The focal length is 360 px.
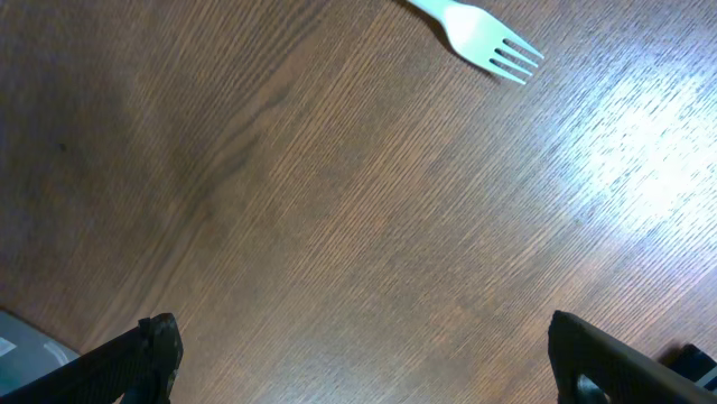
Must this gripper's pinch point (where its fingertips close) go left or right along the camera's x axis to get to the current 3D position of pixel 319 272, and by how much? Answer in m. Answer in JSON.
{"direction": "left", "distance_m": 0.024}

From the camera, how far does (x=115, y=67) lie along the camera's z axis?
0.226 m

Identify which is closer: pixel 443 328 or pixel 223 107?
pixel 223 107

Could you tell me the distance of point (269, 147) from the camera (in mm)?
232

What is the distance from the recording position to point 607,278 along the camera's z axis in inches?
9.51

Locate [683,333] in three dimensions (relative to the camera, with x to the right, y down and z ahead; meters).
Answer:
(0.227, 0.092, 0.249)

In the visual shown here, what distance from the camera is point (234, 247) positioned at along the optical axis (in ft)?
0.828

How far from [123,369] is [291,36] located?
19.3cm

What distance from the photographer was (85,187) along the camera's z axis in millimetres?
249

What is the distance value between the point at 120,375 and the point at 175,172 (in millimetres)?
191

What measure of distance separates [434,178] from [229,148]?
0.436 feet

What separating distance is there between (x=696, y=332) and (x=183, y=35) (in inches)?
15.33

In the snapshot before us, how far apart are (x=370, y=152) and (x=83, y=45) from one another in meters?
0.190

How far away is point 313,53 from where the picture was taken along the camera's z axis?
0.708 ft

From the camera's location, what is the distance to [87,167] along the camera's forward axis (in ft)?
0.803

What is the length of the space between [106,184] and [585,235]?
1.055ft

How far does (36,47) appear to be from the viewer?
22.6 centimetres

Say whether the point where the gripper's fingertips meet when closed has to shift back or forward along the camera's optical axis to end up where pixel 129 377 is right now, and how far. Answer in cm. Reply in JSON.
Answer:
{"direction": "back", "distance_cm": 2.0}

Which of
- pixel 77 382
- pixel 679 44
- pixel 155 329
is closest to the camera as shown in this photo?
pixel 77 382

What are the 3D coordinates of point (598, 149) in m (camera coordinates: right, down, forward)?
(0.149, -0.031, 0.220)

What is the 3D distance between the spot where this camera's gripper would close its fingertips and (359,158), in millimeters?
149

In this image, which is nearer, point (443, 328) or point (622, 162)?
point (622, 162)

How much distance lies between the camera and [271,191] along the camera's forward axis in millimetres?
240

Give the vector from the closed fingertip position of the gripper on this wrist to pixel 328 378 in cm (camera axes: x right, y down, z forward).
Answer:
(-2.0, 10.1, 18.2)

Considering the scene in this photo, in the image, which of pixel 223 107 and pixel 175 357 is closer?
pixel 175 357

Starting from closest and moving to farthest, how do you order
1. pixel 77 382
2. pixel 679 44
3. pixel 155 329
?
pixel 77 382 < pixel 155 329 < pixel 679 44

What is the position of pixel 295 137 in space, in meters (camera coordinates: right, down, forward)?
(-0.038, -0.040, 0.230)
